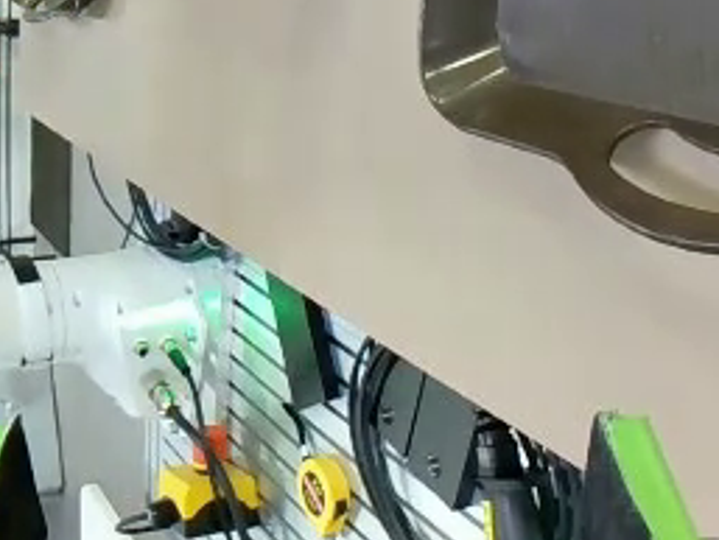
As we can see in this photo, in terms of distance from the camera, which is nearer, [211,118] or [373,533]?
[211,118]

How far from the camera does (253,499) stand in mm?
988

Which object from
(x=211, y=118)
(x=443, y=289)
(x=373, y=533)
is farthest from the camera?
(x=373, y=533)

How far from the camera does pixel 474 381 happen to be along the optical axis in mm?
443

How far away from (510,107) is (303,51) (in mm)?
194

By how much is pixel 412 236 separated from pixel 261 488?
1.915 feet

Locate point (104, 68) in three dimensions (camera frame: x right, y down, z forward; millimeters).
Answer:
(-216, -169, 831)

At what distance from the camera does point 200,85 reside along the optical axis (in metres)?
0.664

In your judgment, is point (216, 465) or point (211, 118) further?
point (216, 465)

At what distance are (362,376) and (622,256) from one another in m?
0.429

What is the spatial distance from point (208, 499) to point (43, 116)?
43.2 centimetres

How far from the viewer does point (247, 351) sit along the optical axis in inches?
38.87

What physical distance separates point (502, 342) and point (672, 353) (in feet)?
0.313

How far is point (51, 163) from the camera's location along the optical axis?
4.551 meters

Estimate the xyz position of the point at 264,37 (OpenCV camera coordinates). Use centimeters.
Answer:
(-5.5, -13.5, 57.7)

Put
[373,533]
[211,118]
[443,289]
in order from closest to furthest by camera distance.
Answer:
[443,289]
[211,118]
[373,533]

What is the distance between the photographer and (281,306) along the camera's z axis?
88.2cm

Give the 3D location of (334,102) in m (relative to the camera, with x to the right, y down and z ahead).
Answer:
(-0.013, -0.086, 0.519)

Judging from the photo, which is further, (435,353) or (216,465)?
(216,465)

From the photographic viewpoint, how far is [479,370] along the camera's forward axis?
0.439 m

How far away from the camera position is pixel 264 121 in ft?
1.930

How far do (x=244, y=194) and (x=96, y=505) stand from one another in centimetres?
79.1

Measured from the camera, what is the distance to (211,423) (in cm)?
102.2
